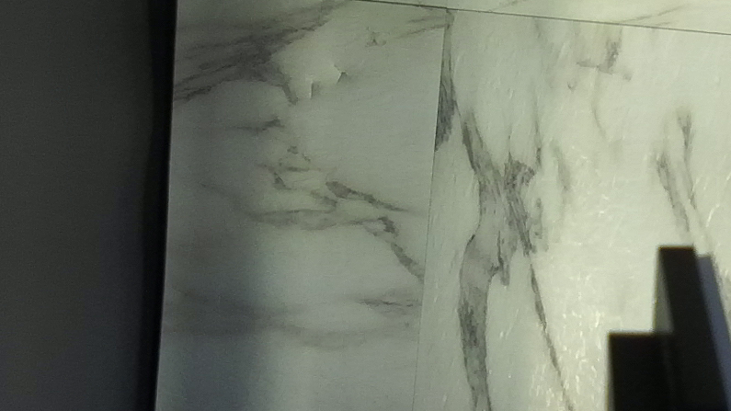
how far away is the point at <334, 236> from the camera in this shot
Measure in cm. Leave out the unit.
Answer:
59.3
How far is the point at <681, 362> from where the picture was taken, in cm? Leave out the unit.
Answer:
10.8
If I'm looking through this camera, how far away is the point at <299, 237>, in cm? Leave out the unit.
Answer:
59.9
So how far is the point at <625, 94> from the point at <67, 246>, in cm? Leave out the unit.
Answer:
30.9
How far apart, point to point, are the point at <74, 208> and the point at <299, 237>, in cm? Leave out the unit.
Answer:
11.8
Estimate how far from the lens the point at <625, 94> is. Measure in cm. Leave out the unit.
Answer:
54.1
